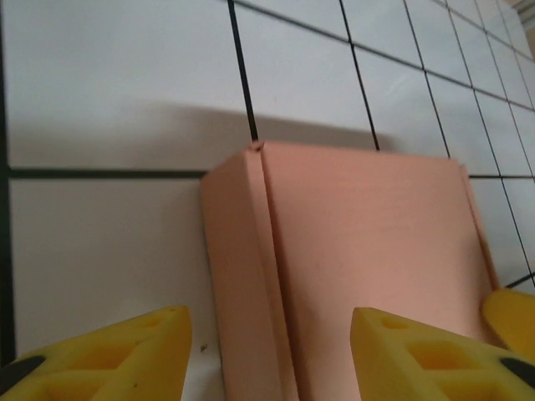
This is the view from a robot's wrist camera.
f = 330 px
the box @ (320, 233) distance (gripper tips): 0.04 m
